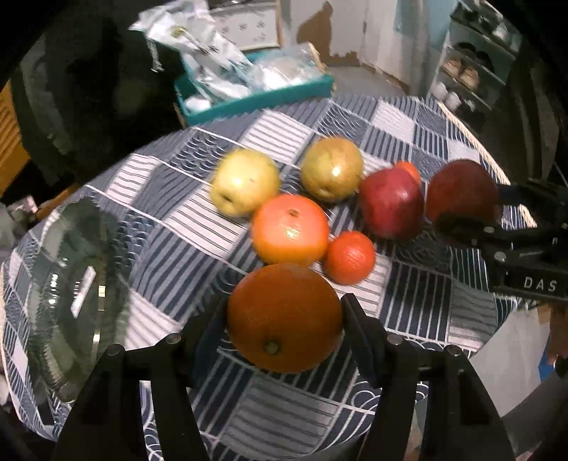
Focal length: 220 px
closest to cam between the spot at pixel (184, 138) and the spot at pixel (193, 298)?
The spot at pixel (193, 298), it seems.
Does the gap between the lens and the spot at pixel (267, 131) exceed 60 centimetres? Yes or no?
No
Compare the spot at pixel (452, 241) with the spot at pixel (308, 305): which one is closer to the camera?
The spot at pixel (308, 305) is the nearer one.
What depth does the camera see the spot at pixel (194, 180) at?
Somewhere near 23.4 centimetres.
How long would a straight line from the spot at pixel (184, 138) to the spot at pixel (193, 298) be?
It's about 22.0 centimetres.
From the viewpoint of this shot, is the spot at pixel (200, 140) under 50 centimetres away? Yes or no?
Yes
